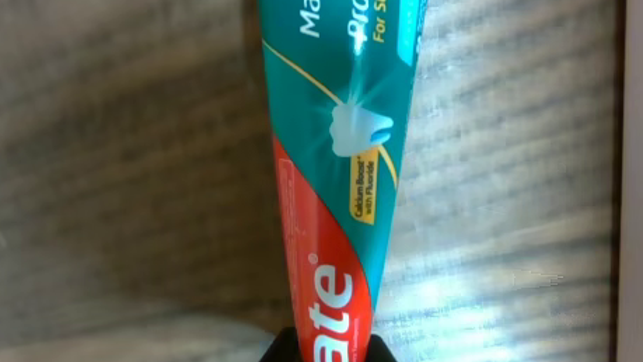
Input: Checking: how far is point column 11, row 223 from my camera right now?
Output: 9.6cm.
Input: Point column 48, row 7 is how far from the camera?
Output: 8.6cm.
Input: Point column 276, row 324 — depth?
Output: 10.3cm.
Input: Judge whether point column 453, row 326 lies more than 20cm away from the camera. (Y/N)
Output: N.
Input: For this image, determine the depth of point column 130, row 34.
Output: 8.7cm.
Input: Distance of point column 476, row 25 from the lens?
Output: 8.6cm.
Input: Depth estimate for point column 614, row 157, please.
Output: 9.4cm.
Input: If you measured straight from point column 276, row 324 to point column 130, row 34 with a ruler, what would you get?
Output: 6.8cm.
